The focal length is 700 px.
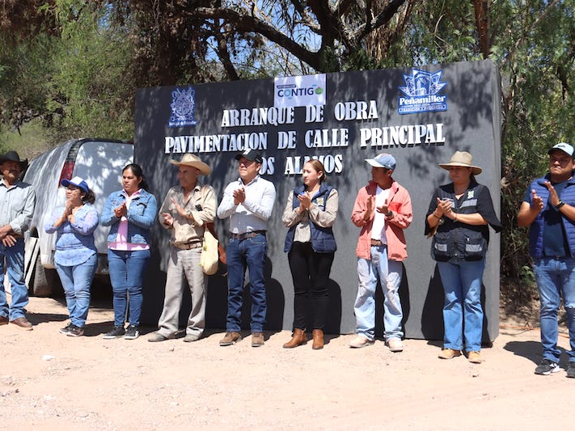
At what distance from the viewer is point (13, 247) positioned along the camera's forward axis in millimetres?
7539

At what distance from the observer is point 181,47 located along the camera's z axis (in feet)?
32.6

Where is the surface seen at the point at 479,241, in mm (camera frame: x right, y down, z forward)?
(1646, 222, 6024)

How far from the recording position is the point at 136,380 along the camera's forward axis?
17.8ft

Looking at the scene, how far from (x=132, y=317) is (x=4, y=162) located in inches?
89.6

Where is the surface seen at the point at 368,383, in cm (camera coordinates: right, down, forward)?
(62, 130, 539)

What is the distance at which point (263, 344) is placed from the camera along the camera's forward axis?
6.73m

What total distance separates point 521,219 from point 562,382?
4.42 feet

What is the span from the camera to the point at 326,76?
733 centimetres

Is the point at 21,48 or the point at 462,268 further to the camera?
the point at 21,48

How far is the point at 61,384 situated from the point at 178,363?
1.06 metres

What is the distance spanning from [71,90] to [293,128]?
26.6ft

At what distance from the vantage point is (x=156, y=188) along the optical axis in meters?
7.87

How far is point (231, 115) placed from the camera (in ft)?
25.1

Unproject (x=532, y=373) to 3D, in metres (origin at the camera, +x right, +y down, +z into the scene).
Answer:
(1.98, 1.27, 5.67)

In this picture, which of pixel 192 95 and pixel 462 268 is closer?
pixel 462 268

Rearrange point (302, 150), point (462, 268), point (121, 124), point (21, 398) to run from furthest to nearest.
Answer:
point (121, 124) > point (302, 150) > point (462, 268) > point (21, 398)

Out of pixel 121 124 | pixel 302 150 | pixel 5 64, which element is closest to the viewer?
pixel 302 150

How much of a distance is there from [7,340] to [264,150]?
10.5 feet

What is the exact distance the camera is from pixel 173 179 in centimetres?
781

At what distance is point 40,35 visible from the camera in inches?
491

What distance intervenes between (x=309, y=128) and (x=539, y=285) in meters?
2.81

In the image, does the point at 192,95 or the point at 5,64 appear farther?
the point at 5,64
